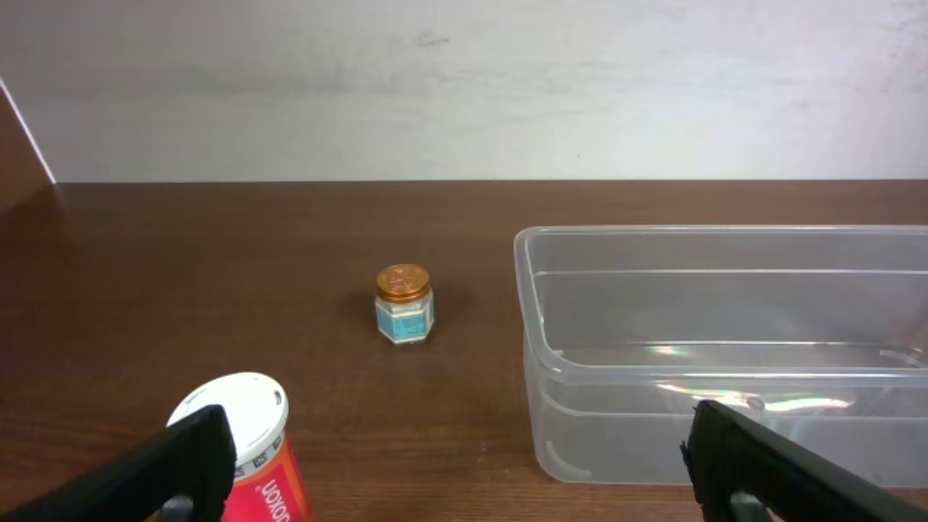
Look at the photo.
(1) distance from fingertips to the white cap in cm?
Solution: approx. 10.2 centimetres
